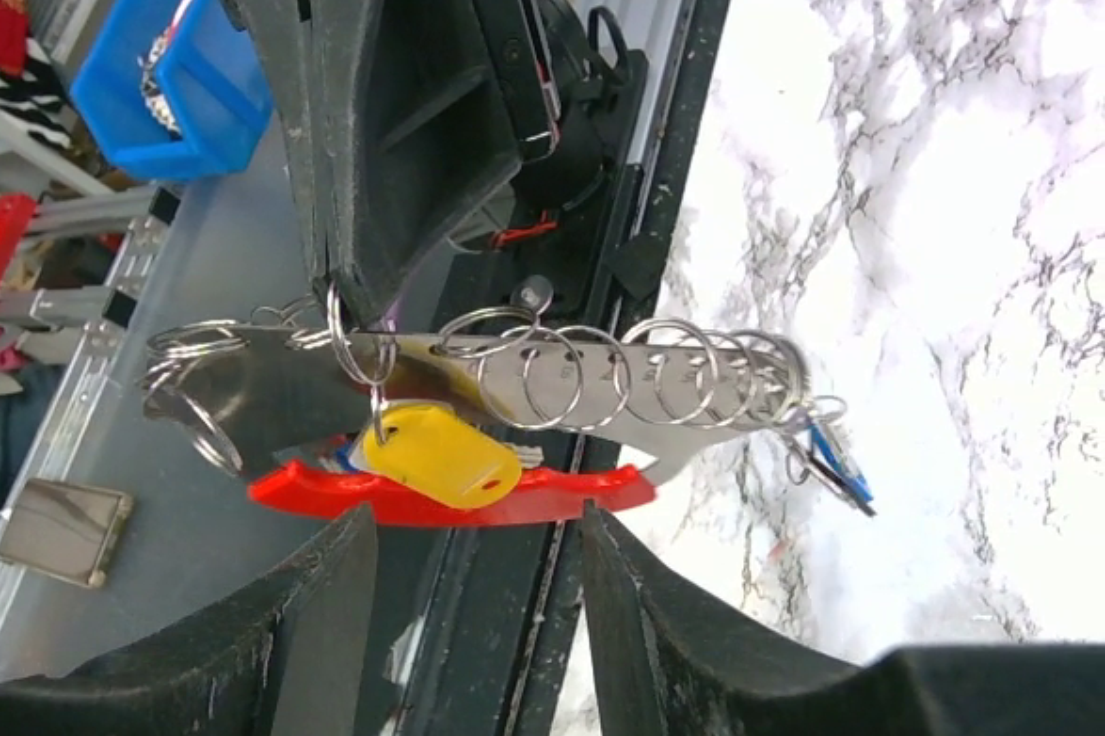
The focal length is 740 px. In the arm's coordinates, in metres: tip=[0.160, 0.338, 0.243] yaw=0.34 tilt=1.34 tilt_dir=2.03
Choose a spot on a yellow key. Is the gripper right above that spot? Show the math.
Yellow key: at (437, 454)
Where the gripper would land: (737, 661)
Gap right in the picture ≈ -0.005 m
Gap up in the picture ≈ 0.015 m
Picture right, in the arm's axes = (cos(yaw), sin(yaw)) = (cos(0.34), sin(0.34)) = (0.943, 0.333)
Picture up, in the arm's axes = (-sin(yaw), cos(yaw)) = (-0.333, 0.943)
Move = gap right × picture right + gap up × picture up = -0.005 × (0.943, 0.333) + 0.015 × (-0.333, 0.943) = (-0.010, 0.012) m
Target = tip + move = (0.160, 0.338) + (-0.010, 0.012) = (0.150, 0.350) m
Distance to move = √((-0.010)² + 0.012²) = 0.016 m
Lined up (within 0.02 m)? 0.016 < 0.02, so yes
